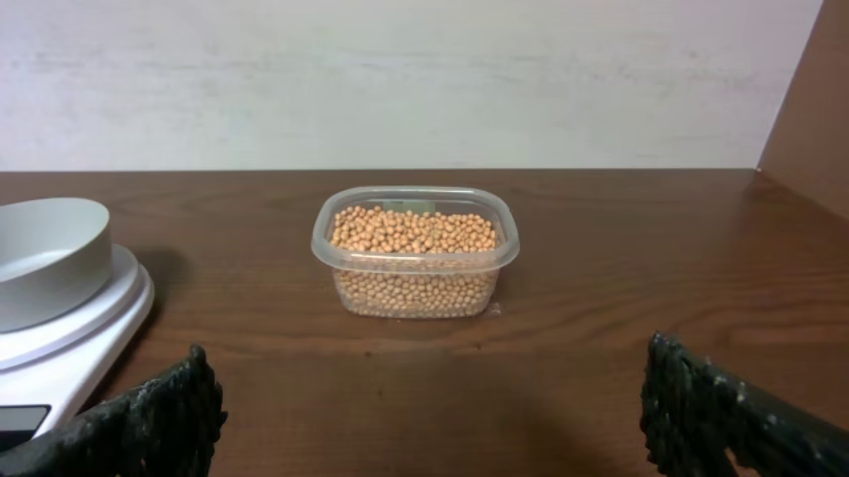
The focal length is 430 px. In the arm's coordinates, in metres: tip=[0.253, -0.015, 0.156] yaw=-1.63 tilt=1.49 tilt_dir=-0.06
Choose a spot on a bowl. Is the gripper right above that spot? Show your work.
Bowl: pixel (55, 229)
Spot straight below the gripper: below the picture
Gap right in the picture ~ -0.276 m
Gap up in the picture ~ 0.215 m
Picture right, in the arm's axes = (cos(yaw), sin(yaw)) = (cos(-1.63), sin(-1.63)) = (-0.059, -0.998)
Picture up, in the arm's axes = (-sin(yaw), cos(yaw)) = (0.998, -0.059)
Move = gap right * picture right + gap up * picture up = -0.276 * (-0.059, -0.998) + 0.215 * (0.998, -0.059) = (0.231, 0.263) m
New position = tip + move = (0.253, -0.015) + (0.231, 0.263) = (0.484, 0.248) m
Length of the move = sqrt(0.231**2 + 0.263**2) = 0.350 m
Lined up (within 0.02 m)? 0.350 >= 0.02, so no
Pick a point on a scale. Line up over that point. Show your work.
Scale: pixel (60, 353)
Spot straight below the gripper: below the picture
Gap right in the picture ~ -0.232 m
Gap up in the picture ~ 0.136 m
Picture right, in the arm's axes = (cos(yaw), sin(yaw)) = (cos(-1.63), sin(-1.63)) = (-0.059, -0.998)
Picture up, in the arm's axes = (-sin(yaw), cos(yaw)) = (0.998, -0.059)
Move = gap right * picture right + gap up * picture up = -0.232 * (-0.059, -0.998) + 0.136 * (0.998, -0.059) = (0.149, 0.224) m
New position = tip + move = (0.253, -0.015) + (0.149, 0.224) = (0.402, 0.209) m
Length of the move = sqrt(0.149**2 + 0.224**2) = 0.269 m
Lined up already (within 0.02 m)? 0.269 >= 0.02, so no
